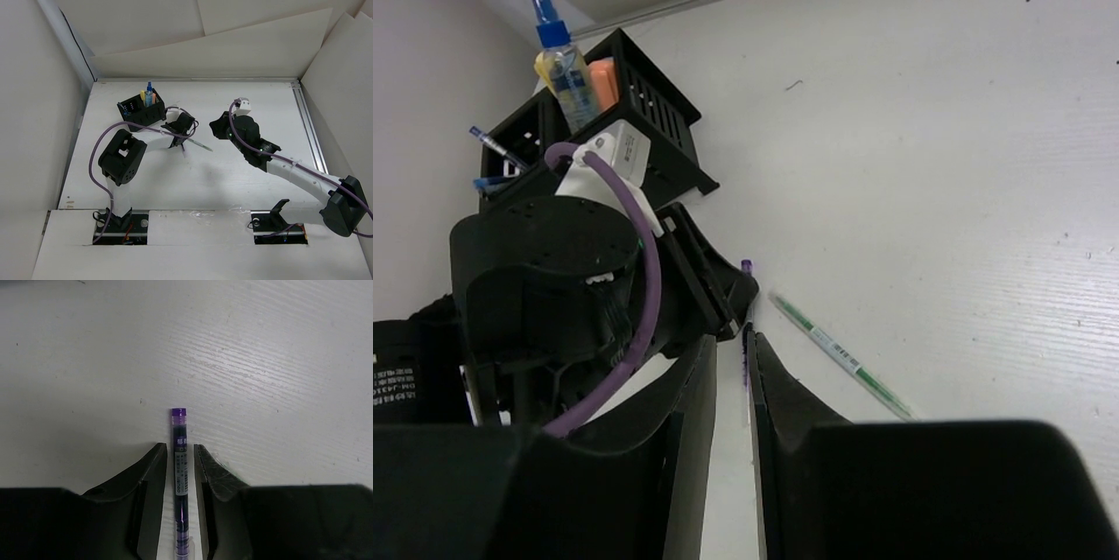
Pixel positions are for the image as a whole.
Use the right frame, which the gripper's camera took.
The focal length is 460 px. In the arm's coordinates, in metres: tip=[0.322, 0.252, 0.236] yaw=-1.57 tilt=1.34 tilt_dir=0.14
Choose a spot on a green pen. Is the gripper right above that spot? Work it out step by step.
Green pen: pixel (840, 348)
Where the gripper would land: (892, 421)
Offset right in the image ≈ -0.029 m
Offset up in the image ≈ 0.054 m
Image right, in the arm's axes = (cos(yaw), sin(yaw)) = (cos(-1.57), sin(-1.57)) = (0.001, -1.000)
Image up, in the arm's axes = (-sin(yaw), cos(yaw)) = (1.000, 0.001)
Move = offset right * image right + offset up * image up = -0.029 * (0.001, -1.000) + 0.054 * (1.000, 0.001) = (0.054, 0.029) m
Target = tip + move = (0.322, 0.252) + (0.054, 0.029) = (0.376, 0.281) m
Length of the move = sqrt(0.054^2 + 0.029^2) = 0.061 m
Lined up (within 0.02 m)? 0.061 >= 0.02, so no
